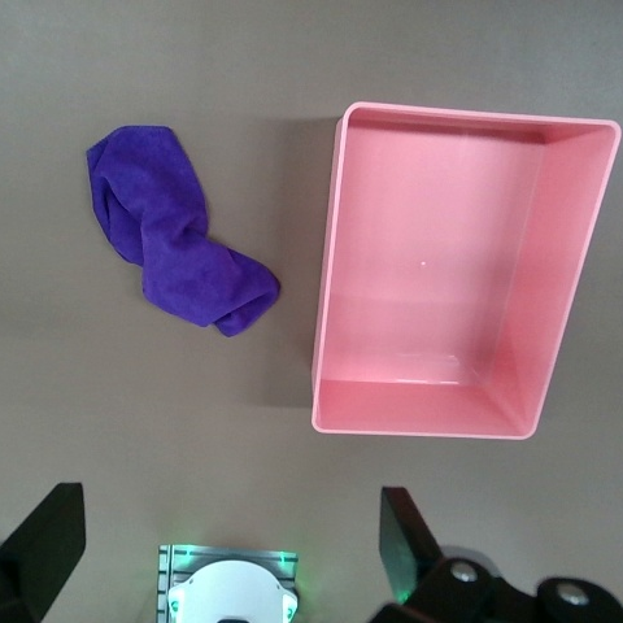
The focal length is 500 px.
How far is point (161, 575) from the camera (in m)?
0.722
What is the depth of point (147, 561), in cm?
71.1
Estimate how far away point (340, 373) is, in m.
0.611
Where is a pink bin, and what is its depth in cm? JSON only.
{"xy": [462, 213], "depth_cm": 54.4}
